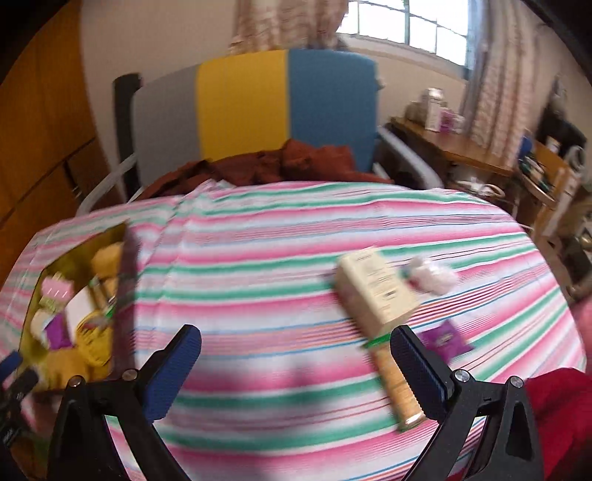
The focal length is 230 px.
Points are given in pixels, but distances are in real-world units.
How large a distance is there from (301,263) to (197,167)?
53.1 centimetres

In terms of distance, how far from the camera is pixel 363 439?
15.8cm

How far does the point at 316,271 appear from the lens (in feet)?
1.005

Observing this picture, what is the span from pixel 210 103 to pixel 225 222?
0.704 metres

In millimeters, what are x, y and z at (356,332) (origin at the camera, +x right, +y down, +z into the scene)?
(70, 84, 244)

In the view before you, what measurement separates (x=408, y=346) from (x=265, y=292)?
0.215 metres

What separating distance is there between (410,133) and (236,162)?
0.778 metres

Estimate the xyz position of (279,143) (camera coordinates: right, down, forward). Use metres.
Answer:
(-0.060, -0.463, 0.832)

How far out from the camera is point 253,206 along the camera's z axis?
40.6cm

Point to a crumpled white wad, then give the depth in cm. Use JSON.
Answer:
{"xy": [433, 276], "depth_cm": 25.9}

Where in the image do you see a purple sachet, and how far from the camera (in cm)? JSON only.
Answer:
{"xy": [446, 339], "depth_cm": 19.8}

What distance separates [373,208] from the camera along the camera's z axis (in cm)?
39.7

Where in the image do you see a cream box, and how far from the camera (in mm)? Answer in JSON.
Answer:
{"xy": [377, 285], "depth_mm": 229}

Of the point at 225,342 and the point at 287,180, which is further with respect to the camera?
the point at 287,180

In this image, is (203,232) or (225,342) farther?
(203,232)

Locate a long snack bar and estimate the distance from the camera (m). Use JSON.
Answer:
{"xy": [396, 381], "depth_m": 0.184}

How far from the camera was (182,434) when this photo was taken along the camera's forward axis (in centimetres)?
15.6

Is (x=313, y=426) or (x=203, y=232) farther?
(x=203, y=232)

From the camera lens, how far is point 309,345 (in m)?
0.234

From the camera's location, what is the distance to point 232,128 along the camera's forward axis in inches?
31.06

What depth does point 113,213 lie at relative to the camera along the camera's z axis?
43.4 centimetres
